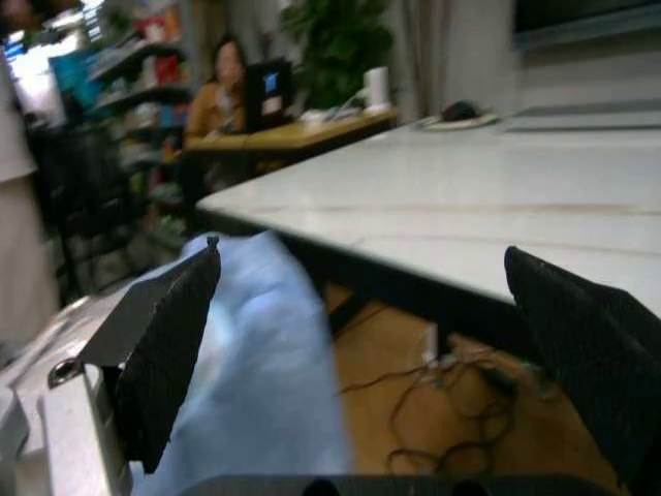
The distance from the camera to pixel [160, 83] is 2.55 metres.
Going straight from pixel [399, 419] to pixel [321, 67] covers 2.10 metres.
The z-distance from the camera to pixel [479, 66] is 2.33 metres.
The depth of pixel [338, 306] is 1.78 metres.
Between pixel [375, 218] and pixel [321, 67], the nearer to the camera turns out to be pixel [375, 218].
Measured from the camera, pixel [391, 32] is 2.70 metres away.
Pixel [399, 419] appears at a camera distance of 1.19 metres.
